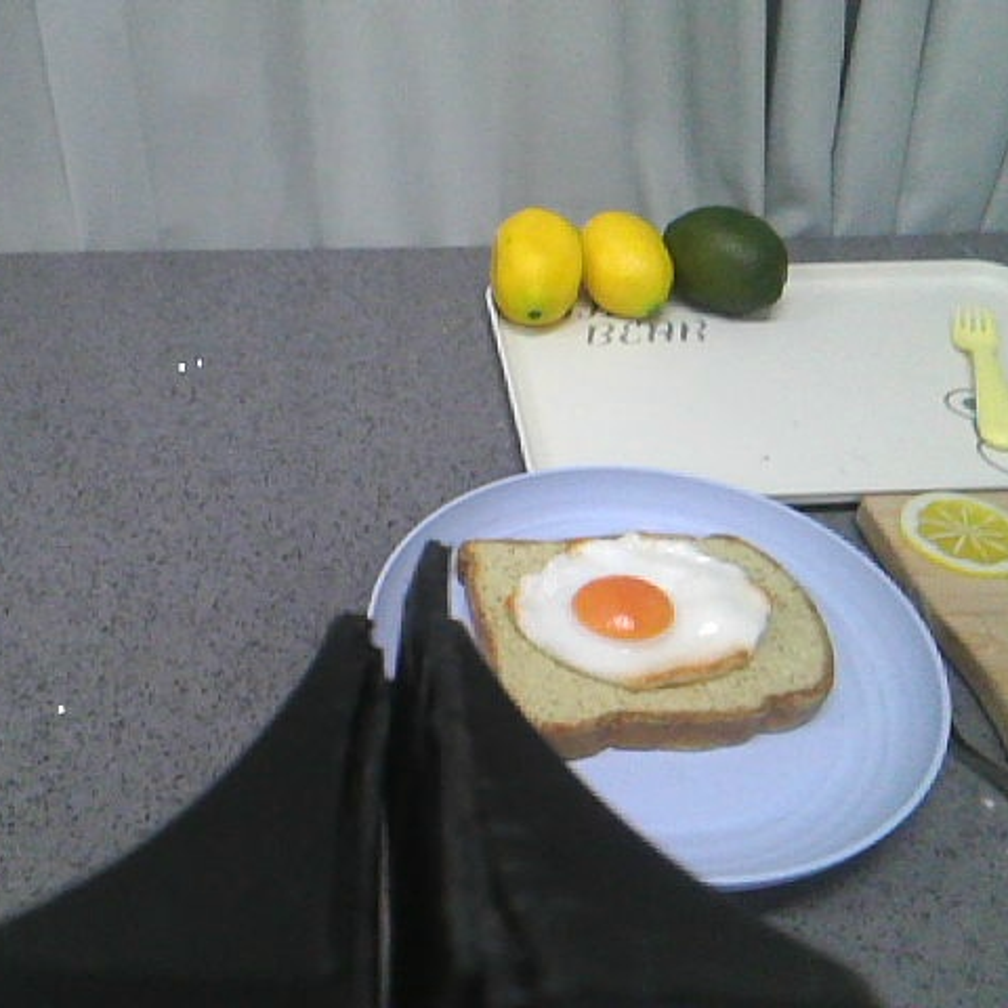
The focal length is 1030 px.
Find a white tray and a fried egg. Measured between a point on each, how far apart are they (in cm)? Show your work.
White tray: pixel (786, 400), depth ~ 61.0 cm
Fried egg: pixel (643, 614), depth ~ 41.8 cm
Difference across the image ~ 16.0 cm
Depth difference = 61.0 - 41.8 = 19.2 cm
Straight-line distance = sqrt(difference across the image**2 + depth difference**2) = sqrt(16.0**2 + 19.2**2) = 25.0 cm
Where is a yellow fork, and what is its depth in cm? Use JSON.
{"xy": [992, 376], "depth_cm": 61.2}
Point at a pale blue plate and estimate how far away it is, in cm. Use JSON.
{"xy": [849, 778], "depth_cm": 39.0}
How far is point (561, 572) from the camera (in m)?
0.445
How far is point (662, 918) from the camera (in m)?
0.063
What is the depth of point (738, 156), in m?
0.763
